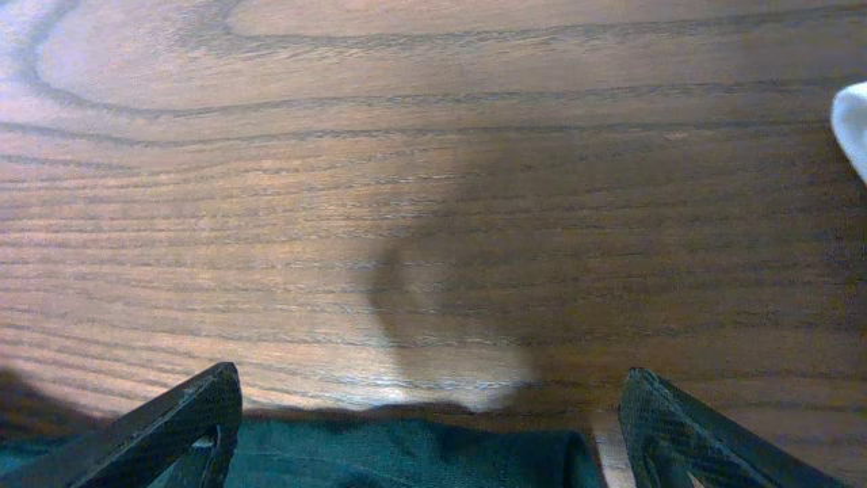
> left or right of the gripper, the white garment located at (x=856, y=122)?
right
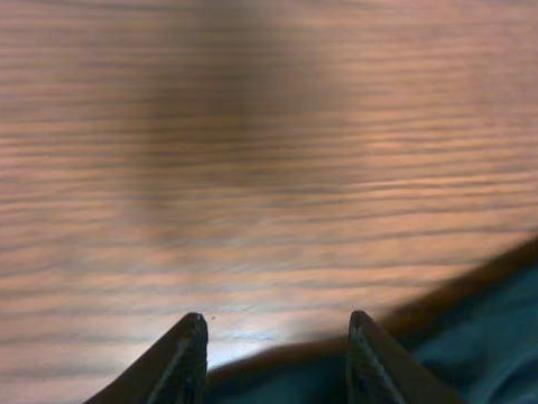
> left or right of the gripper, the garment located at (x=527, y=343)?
right
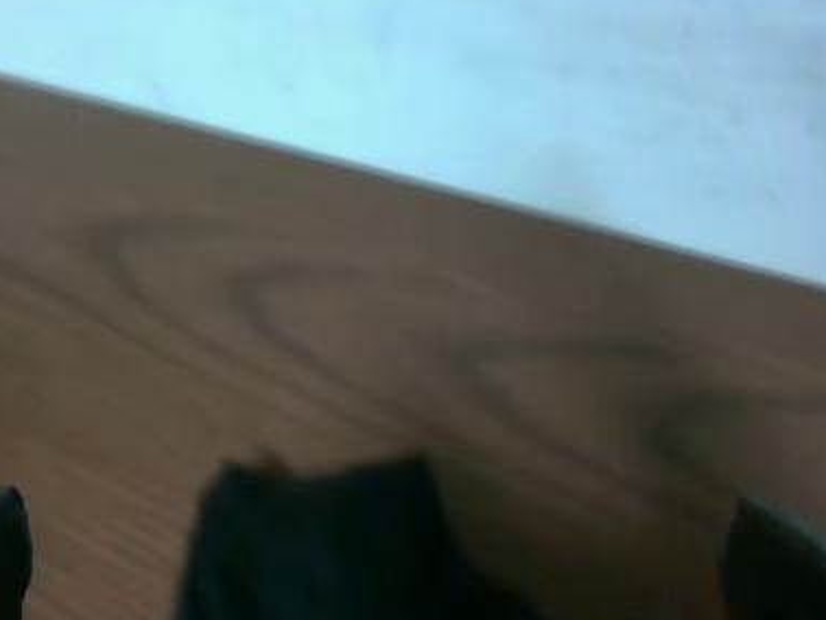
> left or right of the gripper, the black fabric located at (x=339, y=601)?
left
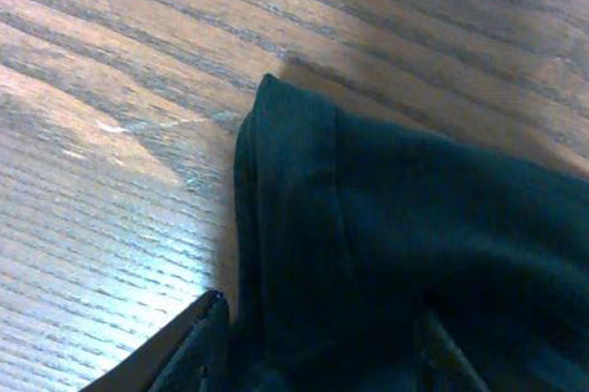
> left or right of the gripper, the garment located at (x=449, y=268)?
right
